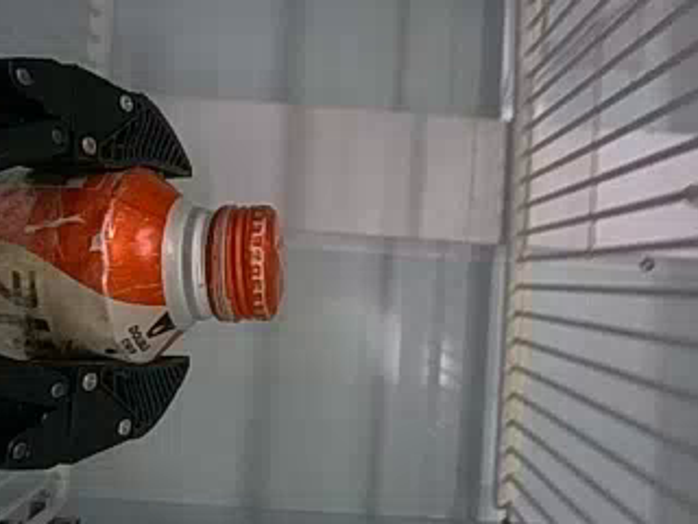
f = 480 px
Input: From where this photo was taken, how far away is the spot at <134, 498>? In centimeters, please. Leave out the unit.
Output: 31.3
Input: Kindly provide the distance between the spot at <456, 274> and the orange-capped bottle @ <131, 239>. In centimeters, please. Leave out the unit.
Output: 23.8
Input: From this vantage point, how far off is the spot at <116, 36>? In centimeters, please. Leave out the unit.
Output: 31.7
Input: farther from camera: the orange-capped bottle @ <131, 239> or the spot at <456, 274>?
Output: spot at <456, 274>
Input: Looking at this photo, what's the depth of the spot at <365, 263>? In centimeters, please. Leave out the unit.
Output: 32.5
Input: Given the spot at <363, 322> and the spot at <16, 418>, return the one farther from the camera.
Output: spot at <363, 322>
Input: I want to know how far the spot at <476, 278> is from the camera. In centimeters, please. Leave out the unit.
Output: 33.0
